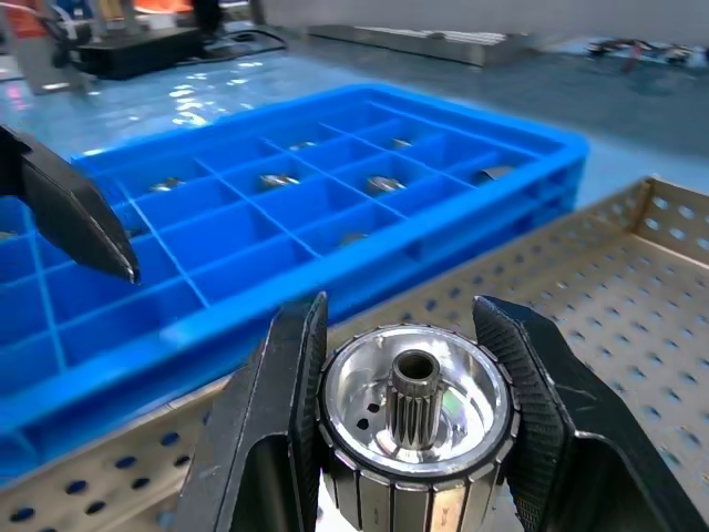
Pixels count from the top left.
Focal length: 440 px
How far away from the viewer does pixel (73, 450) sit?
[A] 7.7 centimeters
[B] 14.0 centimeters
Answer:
B
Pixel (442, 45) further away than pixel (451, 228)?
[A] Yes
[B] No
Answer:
A
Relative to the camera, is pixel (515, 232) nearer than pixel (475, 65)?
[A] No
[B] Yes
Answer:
B
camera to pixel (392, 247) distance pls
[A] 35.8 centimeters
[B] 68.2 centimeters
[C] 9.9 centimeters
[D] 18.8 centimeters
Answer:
D
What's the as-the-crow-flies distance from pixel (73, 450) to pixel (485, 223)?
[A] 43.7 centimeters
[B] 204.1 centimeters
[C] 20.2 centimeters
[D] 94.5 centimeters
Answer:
C
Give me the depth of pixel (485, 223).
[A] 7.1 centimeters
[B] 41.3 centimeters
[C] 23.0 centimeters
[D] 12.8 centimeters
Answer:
C
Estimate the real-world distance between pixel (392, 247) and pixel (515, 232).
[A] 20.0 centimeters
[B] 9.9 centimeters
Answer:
B
